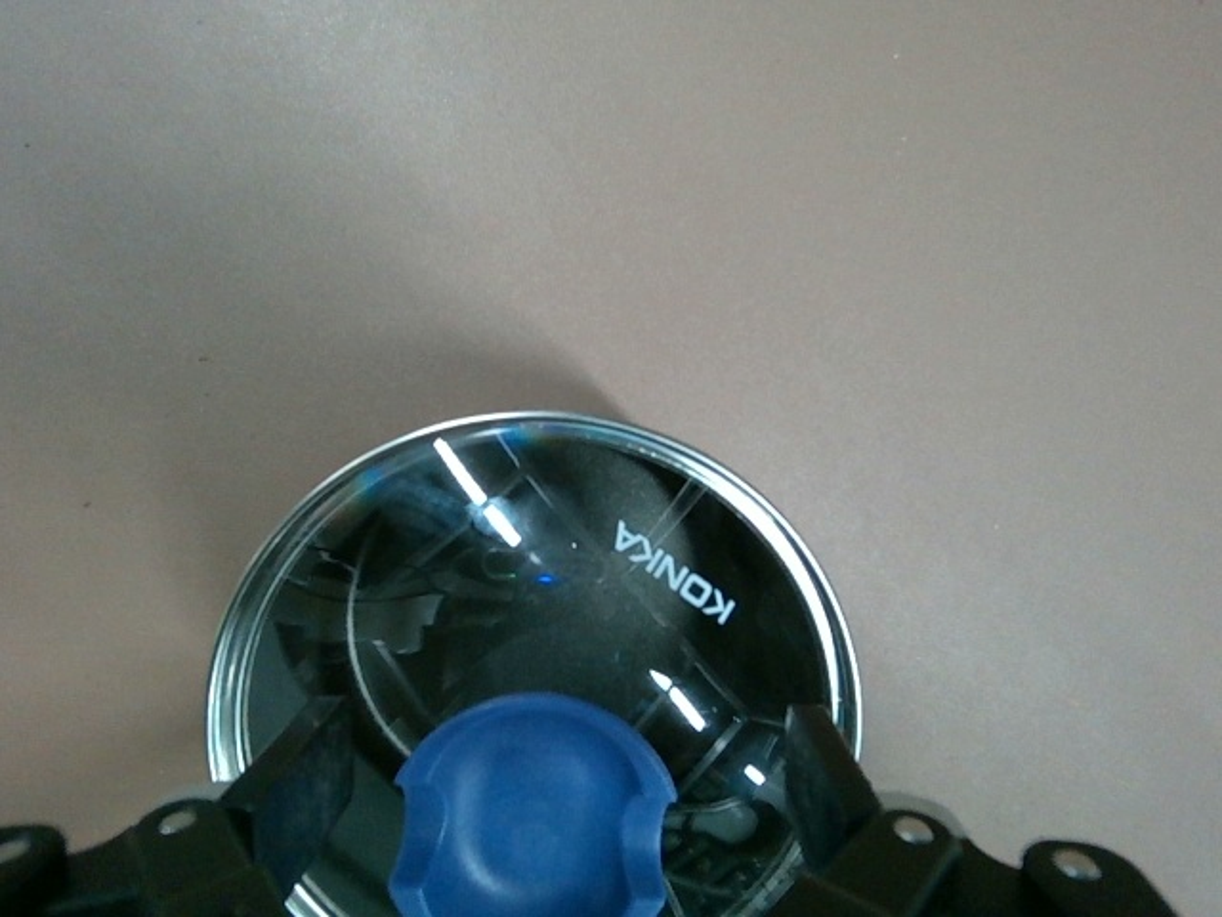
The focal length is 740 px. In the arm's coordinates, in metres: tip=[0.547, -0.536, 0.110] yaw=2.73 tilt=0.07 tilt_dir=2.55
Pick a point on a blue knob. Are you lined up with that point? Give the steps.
Blue knob: at (533, 809)
Going straight down, the gripper lands at: (570, 746)
Error right in the image ≈ -0.008 m
Error up in the image ≈ -0.004 m
Image right, in the arm's axes = (cos(yaw), sin(yaw)) = (cos(2.73), sin(2.73)) = (-0.916, 0.400)
Image up, in the arm's axes = (-sin(yaw), cos(yaw)) = (-0.400, -0.916)
Move = error right * image right + error up * image up = -0.008 * (-0.916, 0.400) + (-0.004) * (-0.400, -0.916) = (0.009, 0.000) m
New position = tip + move = (0.547, -0.536) + (0.009, 0.000) = (0.556, -0.536) m
Length of the move = sqrt(0.009^2 + 0.000^2) = 0.009 m
Lined up (within 0.02 m)? 0.009 < 0.02, so yes
